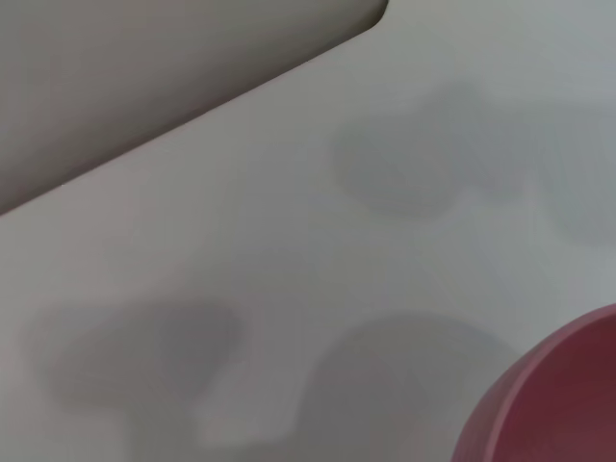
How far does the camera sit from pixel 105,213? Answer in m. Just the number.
0.333
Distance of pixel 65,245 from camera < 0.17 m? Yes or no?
No.
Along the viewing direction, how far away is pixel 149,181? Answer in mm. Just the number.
347
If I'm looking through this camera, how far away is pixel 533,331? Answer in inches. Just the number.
12.9
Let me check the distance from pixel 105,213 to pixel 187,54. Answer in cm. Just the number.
11.3
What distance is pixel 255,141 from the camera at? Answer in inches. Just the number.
14.6
